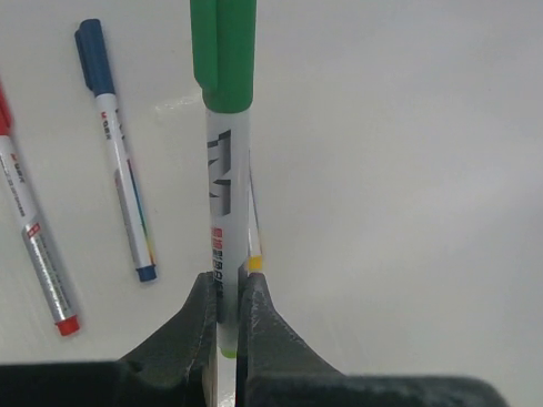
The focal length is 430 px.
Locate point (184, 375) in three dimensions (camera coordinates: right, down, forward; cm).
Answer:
(-1.4, 2.7, 6.7)

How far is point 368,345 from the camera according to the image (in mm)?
274

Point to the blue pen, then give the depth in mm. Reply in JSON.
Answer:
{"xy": [120, 156], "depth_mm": 220}

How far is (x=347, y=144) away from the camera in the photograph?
291 mm

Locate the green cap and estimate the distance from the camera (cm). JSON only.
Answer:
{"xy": [222, 18], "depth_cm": 7.7}

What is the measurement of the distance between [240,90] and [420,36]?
29.6cm

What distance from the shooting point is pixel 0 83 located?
0.210 metres

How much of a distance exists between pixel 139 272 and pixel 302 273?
98mm

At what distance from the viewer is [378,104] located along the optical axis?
1.010 ft

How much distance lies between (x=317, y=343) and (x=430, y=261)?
0.345 ft

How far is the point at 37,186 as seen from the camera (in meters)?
0.210

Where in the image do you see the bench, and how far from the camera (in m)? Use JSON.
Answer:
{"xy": [431, 162], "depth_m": 0.320}

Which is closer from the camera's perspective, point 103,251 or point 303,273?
point 103,251

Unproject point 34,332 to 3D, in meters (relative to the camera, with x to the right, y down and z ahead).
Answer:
(-0.113, 0.061, 0.199)

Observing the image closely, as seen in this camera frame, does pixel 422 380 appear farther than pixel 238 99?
No

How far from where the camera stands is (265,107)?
270 mm

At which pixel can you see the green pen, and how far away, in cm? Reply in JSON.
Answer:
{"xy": [229, 162], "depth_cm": 9.8}

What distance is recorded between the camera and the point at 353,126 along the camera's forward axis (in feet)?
0.970

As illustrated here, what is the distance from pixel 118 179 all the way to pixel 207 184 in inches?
1.97

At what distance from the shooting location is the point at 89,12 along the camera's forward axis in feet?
0.768

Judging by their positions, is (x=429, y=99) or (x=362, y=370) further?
(x=429, y=99)
